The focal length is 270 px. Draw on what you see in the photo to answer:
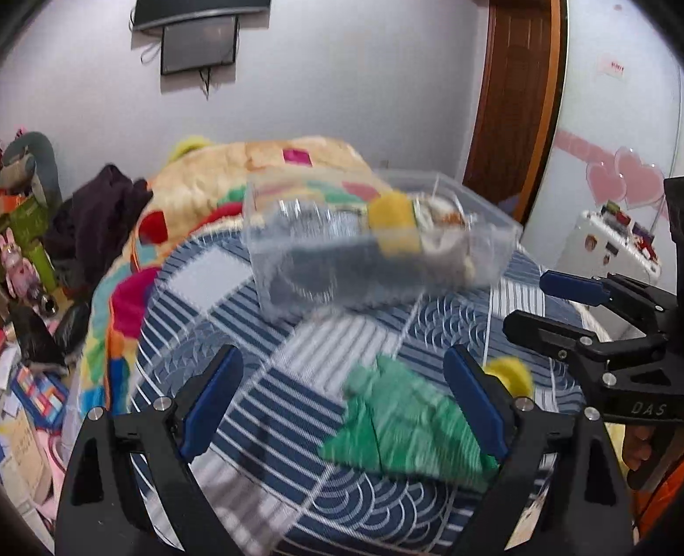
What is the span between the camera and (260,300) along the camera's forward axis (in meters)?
0.196

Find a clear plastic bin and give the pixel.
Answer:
(379, 258)

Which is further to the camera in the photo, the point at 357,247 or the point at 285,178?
the point at 285,178

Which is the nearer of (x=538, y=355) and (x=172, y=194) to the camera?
(x=538, y=355)

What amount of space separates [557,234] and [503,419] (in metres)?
1.404

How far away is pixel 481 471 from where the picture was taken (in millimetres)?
102

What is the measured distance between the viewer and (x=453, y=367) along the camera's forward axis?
10.0 centimetres

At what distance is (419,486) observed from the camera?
11.7 centimetres

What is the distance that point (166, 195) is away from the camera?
0.550 metres

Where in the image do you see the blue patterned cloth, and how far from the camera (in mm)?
(265,386), 165 mm

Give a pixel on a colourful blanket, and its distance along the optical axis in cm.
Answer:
(273, 166), 66.5 cm

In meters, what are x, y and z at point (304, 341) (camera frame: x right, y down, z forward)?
(-0.028, 0.047, 0.198)

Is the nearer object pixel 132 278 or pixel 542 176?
pixel 132 278

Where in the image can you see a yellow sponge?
[394, 225]

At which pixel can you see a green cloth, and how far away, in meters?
(401,425), 0.128 meters

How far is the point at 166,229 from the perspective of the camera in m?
0.512

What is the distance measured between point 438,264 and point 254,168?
0.597m

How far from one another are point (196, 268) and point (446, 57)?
2.213 meters

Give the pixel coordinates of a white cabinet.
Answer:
[616, 236]

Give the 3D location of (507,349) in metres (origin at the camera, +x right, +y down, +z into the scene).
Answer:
(0.145, 0.063, 0.199)

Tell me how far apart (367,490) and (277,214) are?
0.209 metres

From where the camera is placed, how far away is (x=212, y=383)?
8.1cm

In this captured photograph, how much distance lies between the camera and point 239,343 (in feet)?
0.617
